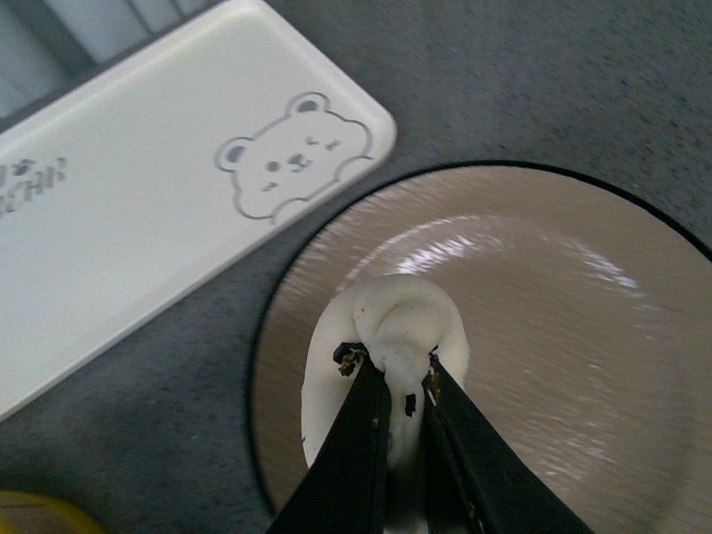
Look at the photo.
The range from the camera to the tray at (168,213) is 33.5 centimeters.
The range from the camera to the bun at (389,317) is 9.4 centimeters.
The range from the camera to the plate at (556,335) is 21.7 centimeters.
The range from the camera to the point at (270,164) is 33.7 centimeters.
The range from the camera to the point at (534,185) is 23.1 centimeters.
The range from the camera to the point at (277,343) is 21.9 centimeters.
